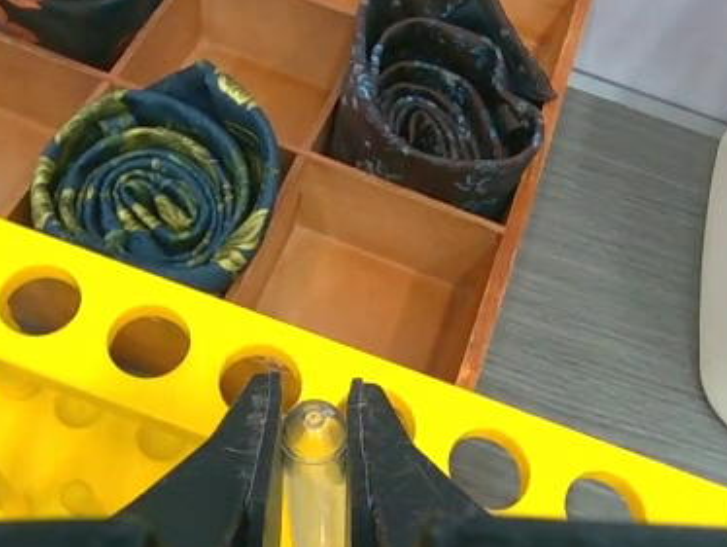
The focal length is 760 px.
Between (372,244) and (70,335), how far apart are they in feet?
0.51

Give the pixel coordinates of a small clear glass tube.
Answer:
(315, 505)

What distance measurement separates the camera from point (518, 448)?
202 mm

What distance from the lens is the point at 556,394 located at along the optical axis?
316 millimetres

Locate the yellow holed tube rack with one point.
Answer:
[166,351]

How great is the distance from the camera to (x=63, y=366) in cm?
19.0

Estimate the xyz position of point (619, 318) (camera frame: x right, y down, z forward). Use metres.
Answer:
(0.112, 0.020, 0.341)

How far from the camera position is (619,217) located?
372 millimetres

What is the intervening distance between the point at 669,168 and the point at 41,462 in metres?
0.32

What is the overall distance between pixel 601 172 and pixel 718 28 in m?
0.10

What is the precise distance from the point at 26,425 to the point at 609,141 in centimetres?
30.5

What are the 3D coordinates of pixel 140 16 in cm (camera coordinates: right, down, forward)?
(-9.0, -10.4, 30.8)

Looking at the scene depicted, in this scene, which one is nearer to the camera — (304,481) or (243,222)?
(304,481)

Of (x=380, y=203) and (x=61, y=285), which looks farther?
(x=380, y=203)

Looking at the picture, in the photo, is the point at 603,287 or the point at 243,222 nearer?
the point at 243,222

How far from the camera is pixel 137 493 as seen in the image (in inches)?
9.83

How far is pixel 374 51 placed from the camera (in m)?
0.31

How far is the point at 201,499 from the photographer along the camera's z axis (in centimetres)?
8.5

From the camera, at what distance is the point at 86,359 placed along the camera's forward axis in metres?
0.19
